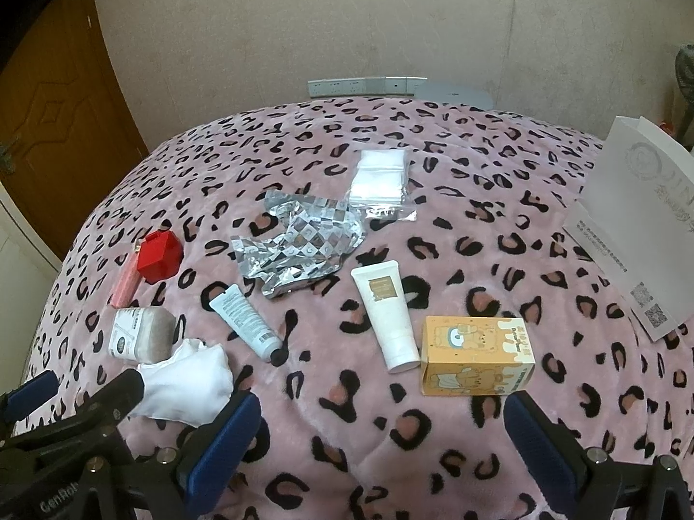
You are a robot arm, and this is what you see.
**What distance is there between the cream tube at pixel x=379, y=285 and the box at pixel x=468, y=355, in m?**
Approx. 0.107 metres

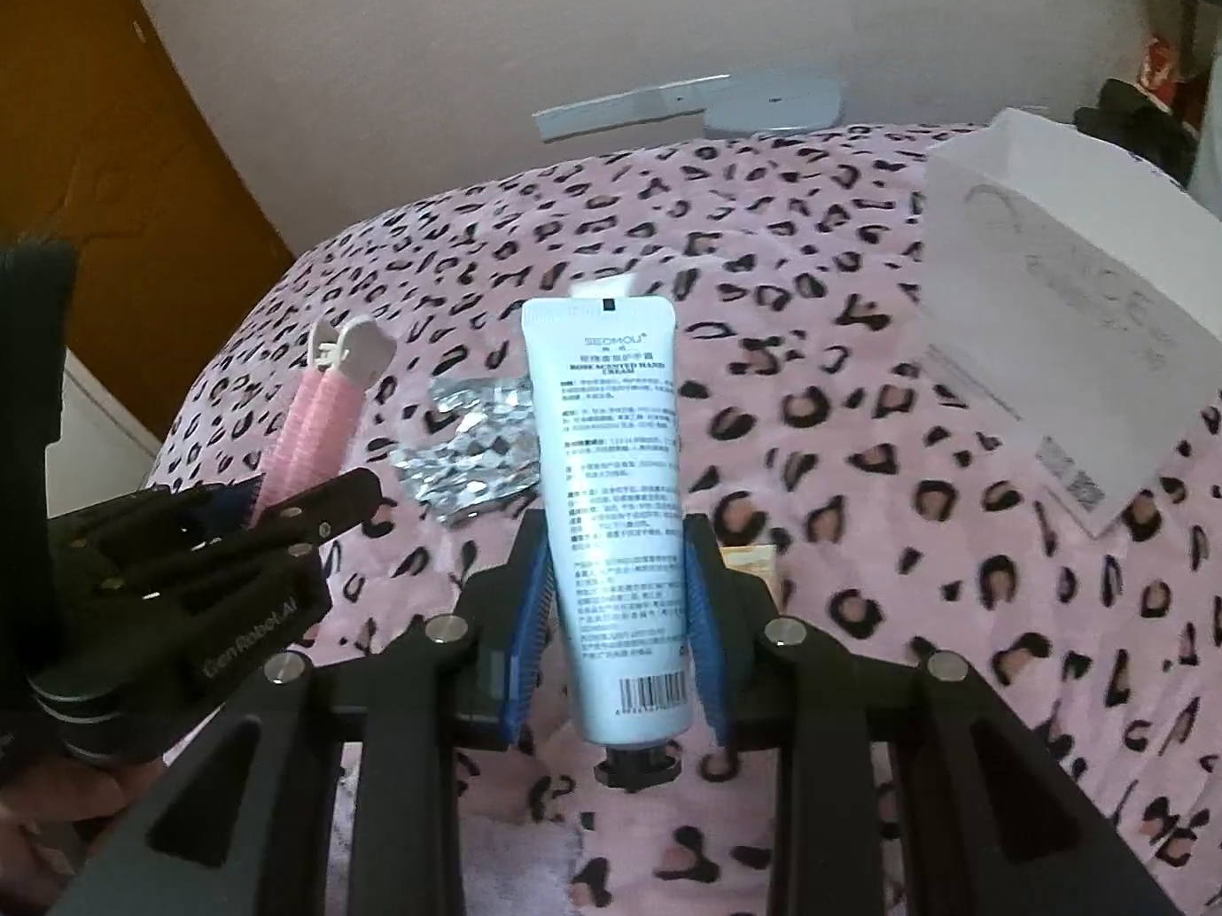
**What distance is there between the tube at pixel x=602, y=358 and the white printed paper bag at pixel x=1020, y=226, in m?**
Approx. 0.232 metres

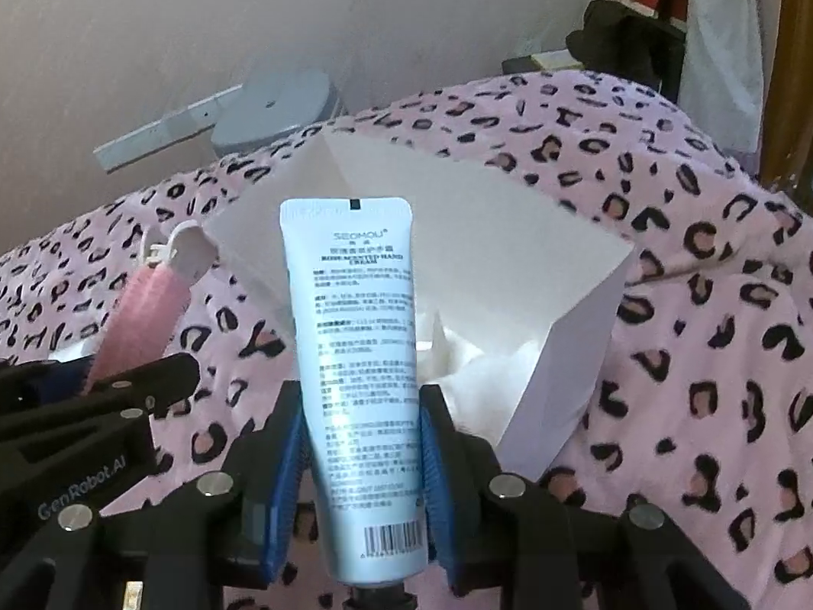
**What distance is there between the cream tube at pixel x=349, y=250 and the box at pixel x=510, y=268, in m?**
Approx. 0.137 metres

